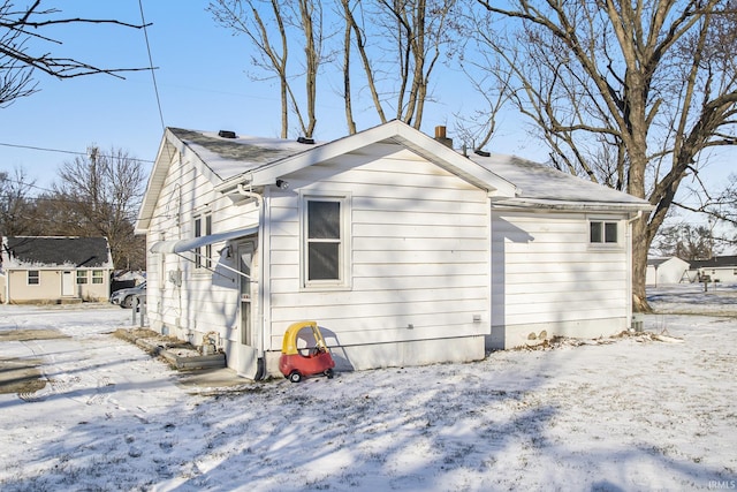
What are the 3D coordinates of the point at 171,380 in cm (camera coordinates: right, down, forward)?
(-301, 205, 991)

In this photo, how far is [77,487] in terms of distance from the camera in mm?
4988

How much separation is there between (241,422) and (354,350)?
3365mm

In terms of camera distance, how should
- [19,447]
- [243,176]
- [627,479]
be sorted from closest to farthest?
[627,479], [19,447], [243,176]

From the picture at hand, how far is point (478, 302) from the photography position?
11391 mm

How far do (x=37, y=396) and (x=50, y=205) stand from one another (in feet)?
158

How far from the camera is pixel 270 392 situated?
8.63 metres

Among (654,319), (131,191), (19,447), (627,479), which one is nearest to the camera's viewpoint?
(627,479)

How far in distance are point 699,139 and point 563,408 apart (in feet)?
55.7

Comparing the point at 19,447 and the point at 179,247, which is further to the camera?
the point at 179,247

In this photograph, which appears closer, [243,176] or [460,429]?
[460,429]

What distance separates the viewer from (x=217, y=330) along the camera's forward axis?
11.6 meters

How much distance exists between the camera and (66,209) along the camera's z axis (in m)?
49.7

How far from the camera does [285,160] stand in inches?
370

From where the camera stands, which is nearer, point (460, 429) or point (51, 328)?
point (460, 429)

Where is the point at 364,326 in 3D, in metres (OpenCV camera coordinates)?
(-0.06, 1.27, 10.27)

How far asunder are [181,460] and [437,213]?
21.1 feet

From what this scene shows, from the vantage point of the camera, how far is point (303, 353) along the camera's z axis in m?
9.41

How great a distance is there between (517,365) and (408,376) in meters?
2.15

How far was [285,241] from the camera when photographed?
9.63 meters

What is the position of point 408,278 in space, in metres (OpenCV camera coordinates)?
(0.65, 0.53, 10.68)

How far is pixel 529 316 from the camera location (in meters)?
12.9

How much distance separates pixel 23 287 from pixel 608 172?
3346 centimetres
